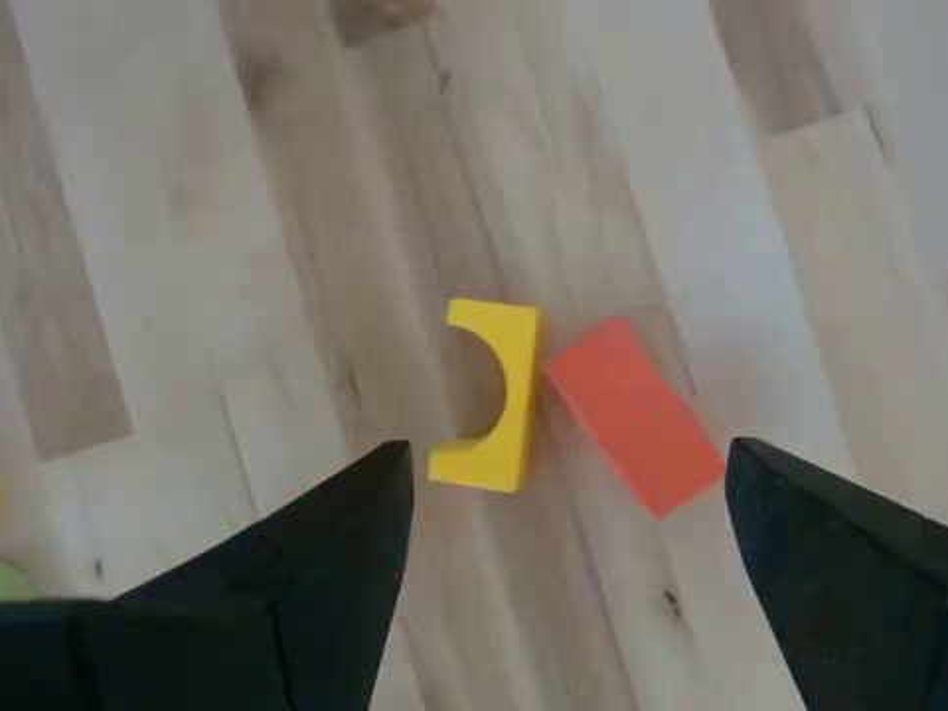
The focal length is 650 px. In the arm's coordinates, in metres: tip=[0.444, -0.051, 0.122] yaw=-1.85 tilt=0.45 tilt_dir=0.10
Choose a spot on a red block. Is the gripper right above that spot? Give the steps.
Red block: at (632, 413)
Where the gripper would land: (596, 435)
Gap right in the image ≈ 0.011 m
Gap up in the image ≈ 0.007 m
Image right, in the arm's axes = (cos(yaw), sin(yaw)) = (cos(-1.85), sin(-1.85)) = (-0.276, -0.961)
Image up, in the arm's axes = (-sin(yaw), cos(yaw)) = (0.961, -0.276)
Move = gap right · image right + gap up · image up = 0.011 · (-0.276, -0.961) + 0.007 · (0.961, -0.276) = (0.004, -0.013) m
Target = tip + move = (0.444, -0.051) + (0.004, -0.013) = (0.448, -0.064) m
Distance to move = √(0.004² + (-0.013)²) = 0.014 m
Lined up (within 0.02 m)? 0.014 < 0.02, so yes
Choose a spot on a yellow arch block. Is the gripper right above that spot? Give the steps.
Yellow arch block: at (520, 399)
Where the gripper would land: (596, 435)
Gap right in the image ≈ -0.024 m
Gap up in the image ≈ 0.012 m
Image right, in the arm's axes = (cos(yaw), sin(yaw)) = (cos(-1.85), sin(-1.85)) = (-0.276, -0.961)
Image up, in the arm's axes = (-sin(yaw), cos(yaw)) = (0.961, -0.276)
Move = gap right · image right + gap up · image up = -0.024 · (-0.276, -0.961) + 0.012 · (0.961, -0.276) = (0.018, 0.020) m
Target = tip + move = (0.444, -0.051) + (0.018, 0.020) = (0.462, -0.031) m
Distance to move = √(0.018² + 0.020²) = 0.027 m
Lined up (within 0.02 m)? 0.027 ≥ 0.02, so no
